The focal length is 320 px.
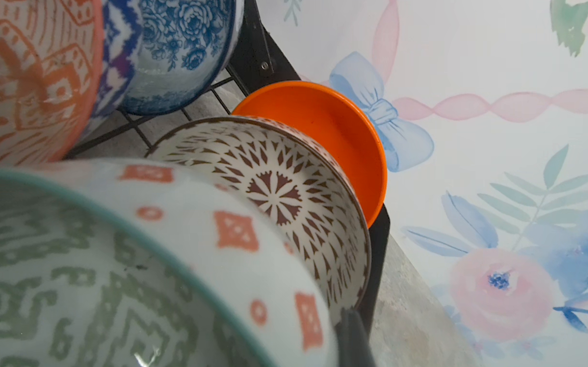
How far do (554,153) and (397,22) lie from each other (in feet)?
0.675

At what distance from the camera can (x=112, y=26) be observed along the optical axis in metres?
0.099

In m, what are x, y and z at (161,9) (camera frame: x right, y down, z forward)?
(-0.082, -0.103, 0.202)

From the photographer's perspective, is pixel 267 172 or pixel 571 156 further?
pixel 571 156

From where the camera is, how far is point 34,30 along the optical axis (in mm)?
151

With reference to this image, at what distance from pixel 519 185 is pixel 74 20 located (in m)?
0.397

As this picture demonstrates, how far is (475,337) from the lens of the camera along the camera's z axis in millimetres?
451

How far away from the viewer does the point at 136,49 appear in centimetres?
11.7

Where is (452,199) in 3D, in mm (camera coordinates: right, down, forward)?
(188, 18, 368)

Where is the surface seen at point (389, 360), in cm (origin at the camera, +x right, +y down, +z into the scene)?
(9.1, 15.2, 31.2)

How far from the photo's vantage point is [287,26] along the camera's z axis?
340 millimetres

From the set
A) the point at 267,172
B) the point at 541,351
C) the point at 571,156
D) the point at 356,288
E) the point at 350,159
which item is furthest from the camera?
the point at 541,351

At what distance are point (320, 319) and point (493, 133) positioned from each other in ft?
1.071

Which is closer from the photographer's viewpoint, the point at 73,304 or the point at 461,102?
the point at 73,304

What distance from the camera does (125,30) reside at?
0.351 ft

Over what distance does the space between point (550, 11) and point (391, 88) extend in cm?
15.5

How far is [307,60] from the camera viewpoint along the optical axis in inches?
13.81

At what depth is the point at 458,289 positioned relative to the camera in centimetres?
42.5

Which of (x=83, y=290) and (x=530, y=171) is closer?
(x=83, y=290)

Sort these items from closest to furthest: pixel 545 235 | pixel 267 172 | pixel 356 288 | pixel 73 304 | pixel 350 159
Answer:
pixel 73 304 < pixel 356 288 < pixel 267 172 < pixel 350 159 < pixel 545 235

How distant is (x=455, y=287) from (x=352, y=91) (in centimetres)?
28.1

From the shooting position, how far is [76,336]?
130mm

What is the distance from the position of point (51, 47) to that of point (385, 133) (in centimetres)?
29.7
